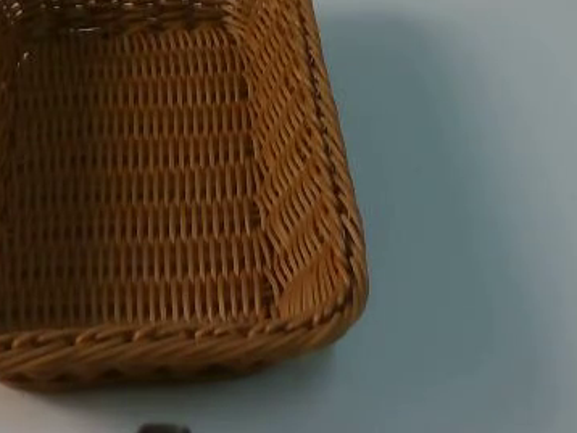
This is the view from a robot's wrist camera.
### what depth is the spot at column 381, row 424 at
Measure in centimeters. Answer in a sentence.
The spot at column 381, row 424 is at a depth of 44.1 centimeters.

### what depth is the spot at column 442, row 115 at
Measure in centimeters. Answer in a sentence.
The spot at column 442, row 115 is at a depth of 58.2 centimeters.

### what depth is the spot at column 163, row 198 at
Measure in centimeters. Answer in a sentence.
The spot at column 163, row 198 is at a depth of 51.8 centimeters.

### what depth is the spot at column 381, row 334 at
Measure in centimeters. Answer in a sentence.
The spot at column 381, row 334 is at a depth of 47.5 centimeters.

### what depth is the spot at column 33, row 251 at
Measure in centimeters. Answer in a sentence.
The spot at column 33, row 251 is at a depth of 48.9 centimeters.

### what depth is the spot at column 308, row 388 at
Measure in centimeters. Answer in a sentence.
The spot at column 308, row 388 is at a depth of 45.2 centimeters.

